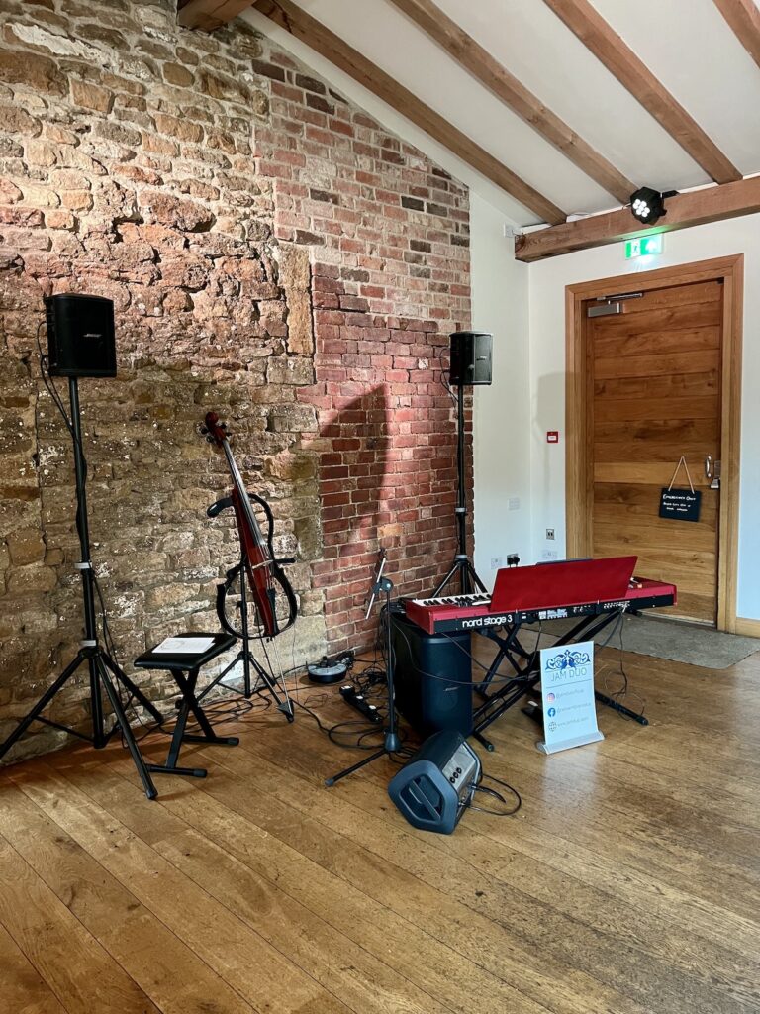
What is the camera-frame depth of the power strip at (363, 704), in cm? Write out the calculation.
Edge pixels: (340, 687), (382, 720)
True size across the view ≈ 27.1 cm
Apparent size = √((382 - 340)² + (720 - 687)²) = 53 px
Focal length ≈ 740 px
Distance = focal length × true size / apparent size = 740 × 27.1 / 53 = 378.4 cm
